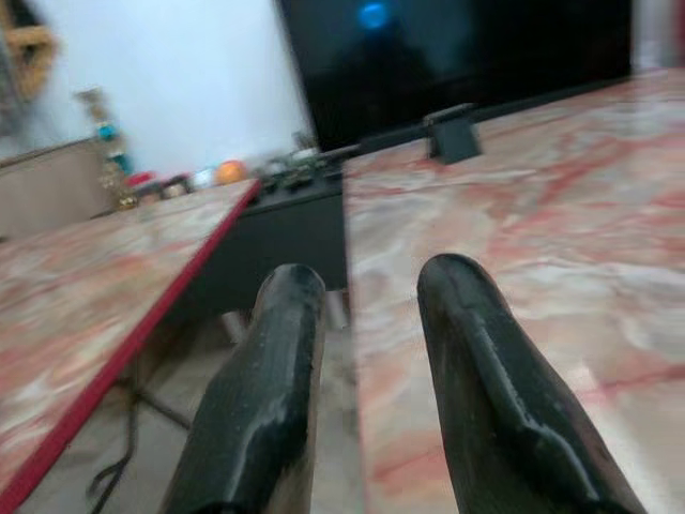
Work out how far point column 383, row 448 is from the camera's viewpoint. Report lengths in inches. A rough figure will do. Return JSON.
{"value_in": 9}
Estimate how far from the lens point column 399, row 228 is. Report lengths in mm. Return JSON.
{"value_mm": 496}
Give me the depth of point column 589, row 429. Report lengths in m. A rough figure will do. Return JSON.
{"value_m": 0.06}
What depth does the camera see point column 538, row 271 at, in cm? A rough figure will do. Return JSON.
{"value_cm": 34}
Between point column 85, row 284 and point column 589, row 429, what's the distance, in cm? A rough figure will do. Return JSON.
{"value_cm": 68}
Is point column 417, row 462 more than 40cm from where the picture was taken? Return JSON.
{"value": false}
